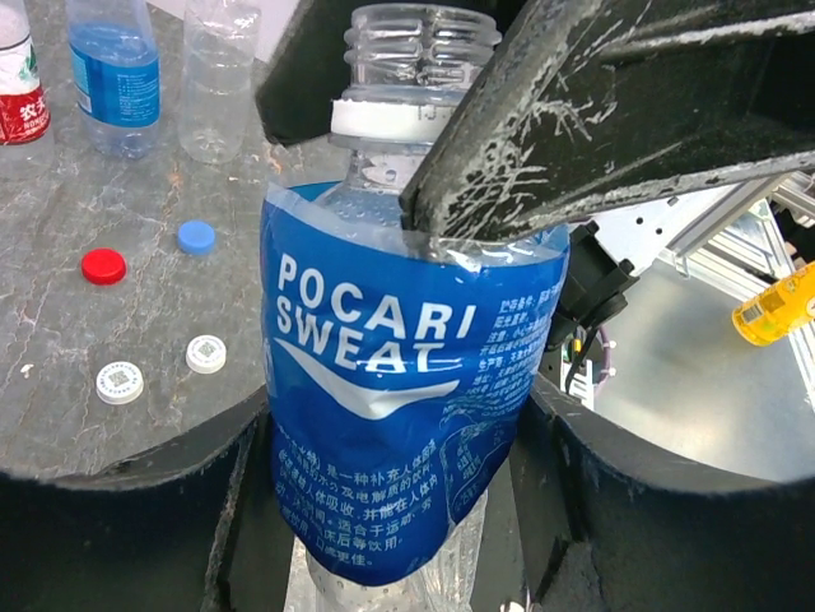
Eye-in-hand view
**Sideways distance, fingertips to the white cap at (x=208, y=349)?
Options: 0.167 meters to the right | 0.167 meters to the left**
0.167 meters to the left

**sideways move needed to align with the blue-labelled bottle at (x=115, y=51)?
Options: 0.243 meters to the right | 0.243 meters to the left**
0.243 meters to the left

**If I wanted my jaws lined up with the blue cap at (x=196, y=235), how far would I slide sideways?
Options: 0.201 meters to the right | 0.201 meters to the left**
0.201 meters to the left

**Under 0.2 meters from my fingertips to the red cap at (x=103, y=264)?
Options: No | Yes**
No

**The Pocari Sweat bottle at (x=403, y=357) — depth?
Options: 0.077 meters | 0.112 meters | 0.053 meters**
0.077 meters

